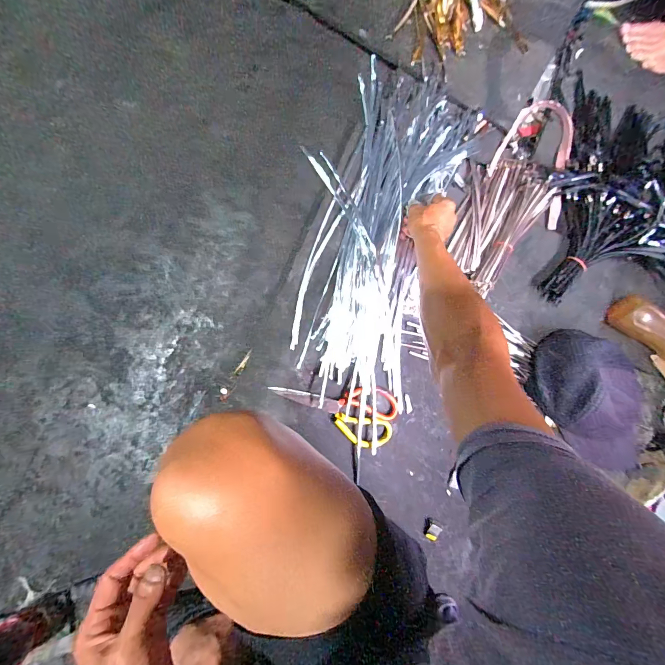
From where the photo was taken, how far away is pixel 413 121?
589 millimetres

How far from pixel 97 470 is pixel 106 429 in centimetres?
6.6

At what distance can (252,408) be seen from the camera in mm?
579

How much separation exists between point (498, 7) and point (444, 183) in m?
0.361

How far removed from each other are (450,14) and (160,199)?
64.6 centimetres

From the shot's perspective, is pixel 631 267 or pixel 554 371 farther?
pixel 631 267

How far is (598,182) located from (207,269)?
717 mm

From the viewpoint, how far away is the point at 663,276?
62.6 centimetres

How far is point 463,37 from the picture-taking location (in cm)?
62.8

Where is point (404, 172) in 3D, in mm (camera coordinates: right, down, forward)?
(128, -287, 582)

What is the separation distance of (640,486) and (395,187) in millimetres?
701

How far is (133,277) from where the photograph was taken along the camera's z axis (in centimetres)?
55.3

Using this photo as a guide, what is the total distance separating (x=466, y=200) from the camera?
63.9 centimetres

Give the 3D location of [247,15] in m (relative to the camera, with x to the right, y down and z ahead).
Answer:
(-0.145, -0.541, 0.556)

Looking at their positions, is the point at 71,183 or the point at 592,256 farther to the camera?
the point at 592,256

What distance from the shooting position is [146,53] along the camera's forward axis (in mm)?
538

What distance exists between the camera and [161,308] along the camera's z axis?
22.00 inches

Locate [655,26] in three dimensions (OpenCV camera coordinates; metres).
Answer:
(0.686, -0.650, 0.691)

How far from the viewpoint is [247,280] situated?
0.578 m

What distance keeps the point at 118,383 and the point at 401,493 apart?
1.733ft
